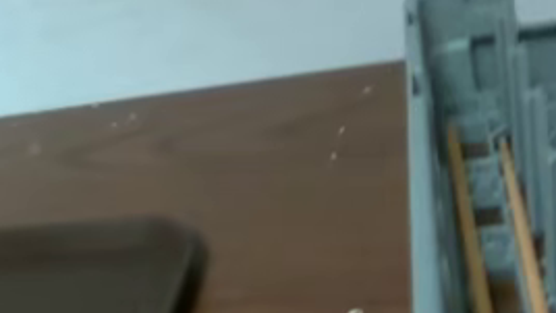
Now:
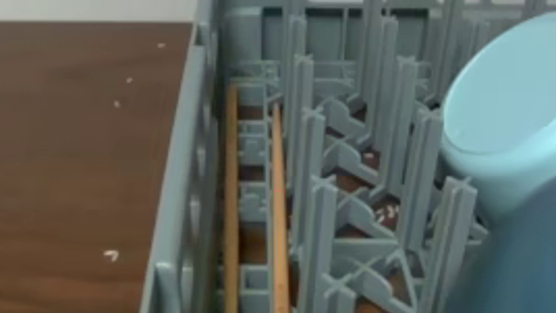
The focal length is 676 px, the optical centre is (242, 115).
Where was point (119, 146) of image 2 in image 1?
[342, 200]
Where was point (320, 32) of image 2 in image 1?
[538, 54]
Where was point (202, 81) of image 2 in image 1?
[428, 132]
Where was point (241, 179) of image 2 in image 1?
[479, 225]
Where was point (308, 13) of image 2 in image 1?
[522, 37]
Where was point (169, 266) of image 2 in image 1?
out of view
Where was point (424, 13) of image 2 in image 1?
out of view
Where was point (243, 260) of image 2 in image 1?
out of view
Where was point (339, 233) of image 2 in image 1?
out of view
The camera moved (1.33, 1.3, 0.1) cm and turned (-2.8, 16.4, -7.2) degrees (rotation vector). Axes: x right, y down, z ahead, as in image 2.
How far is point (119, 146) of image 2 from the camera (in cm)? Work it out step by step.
Match in image 1: (342, 200)
Lens distortion: small
With the camera's turn undone = (342, 200) rotated by (2.8, -16.4, 7.2) degrees = (138, 166)
Shift in y = 166 - 146 = 20 px
Pixels from centre = 166 - 115 = 51 px
Depth = (focal length × move down - pixels from centre × move ahead) / shift = (676 × 1.3 - 51 × 0.1) / 20 = (878.8 - 5.1) / 20 = 873.7 / 20 = 43.7 cm
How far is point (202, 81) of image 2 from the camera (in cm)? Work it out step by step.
Match in image 1: (428, 132)
Lens distortion: small
With the camera's turn undone = (428, 132) rotated by (2.8, -16.4, 7.2) degrees = (229, 109)
Shift in y = 109 - 81 = 28 px
Pixels from centre = 109 - 115 = -6 px
Depth = (focal length × move down - pixels from centre × move ahead) / shift = (676 × 1.3 - (-6) × 0.1) / 28 = (878.8 - (-0.6)) / 28 = 879.4 / 28 = 31.4 cm
